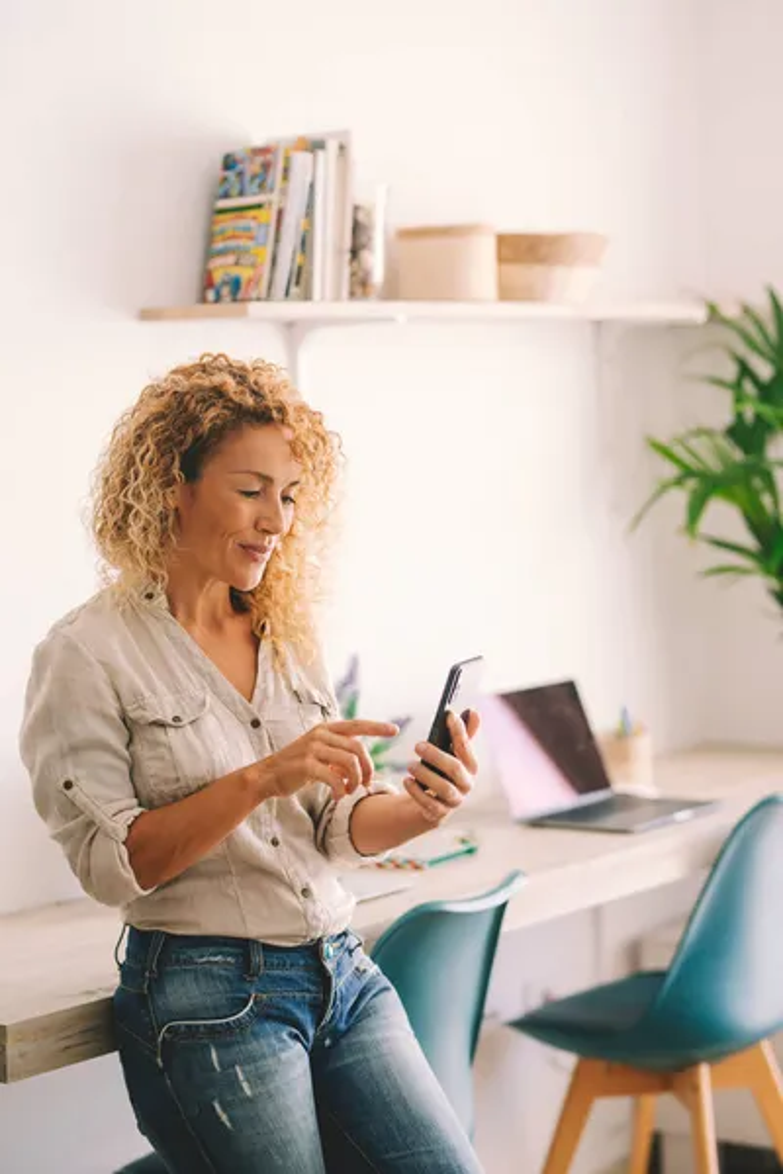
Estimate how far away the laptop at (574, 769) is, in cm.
315.0
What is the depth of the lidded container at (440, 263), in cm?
296.5
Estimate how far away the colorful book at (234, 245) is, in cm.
272.7
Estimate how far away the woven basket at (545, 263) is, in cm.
309.2
